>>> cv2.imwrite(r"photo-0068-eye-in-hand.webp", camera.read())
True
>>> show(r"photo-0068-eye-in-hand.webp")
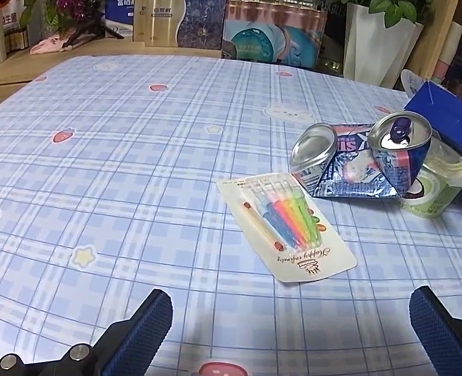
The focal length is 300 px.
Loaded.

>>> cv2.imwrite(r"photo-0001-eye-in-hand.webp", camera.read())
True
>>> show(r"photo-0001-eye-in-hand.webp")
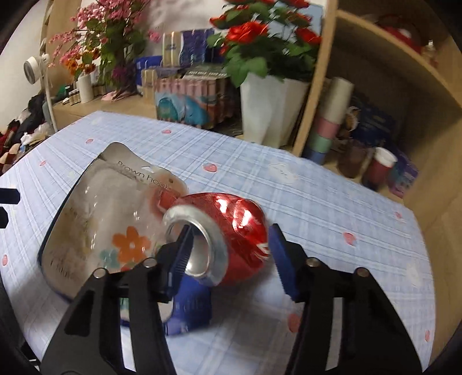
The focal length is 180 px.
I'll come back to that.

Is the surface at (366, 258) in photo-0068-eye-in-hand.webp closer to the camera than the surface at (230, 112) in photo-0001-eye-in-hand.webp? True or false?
true
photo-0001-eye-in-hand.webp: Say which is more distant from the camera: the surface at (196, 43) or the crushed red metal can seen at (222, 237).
the surface at (196, 43)
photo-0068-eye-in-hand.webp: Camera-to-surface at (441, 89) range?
0.221 metres
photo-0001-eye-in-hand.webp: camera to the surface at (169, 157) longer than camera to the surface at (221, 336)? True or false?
true
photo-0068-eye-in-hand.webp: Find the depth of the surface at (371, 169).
0.222 metres
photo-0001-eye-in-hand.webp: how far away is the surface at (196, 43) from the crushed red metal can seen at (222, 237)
0.662 metres
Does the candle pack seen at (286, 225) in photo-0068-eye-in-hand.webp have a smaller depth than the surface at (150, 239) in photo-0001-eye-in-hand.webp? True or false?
false
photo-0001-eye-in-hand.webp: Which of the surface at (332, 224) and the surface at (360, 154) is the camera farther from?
the surface at (360, 154)
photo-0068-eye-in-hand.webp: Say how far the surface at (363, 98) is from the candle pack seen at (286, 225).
0.369 metres
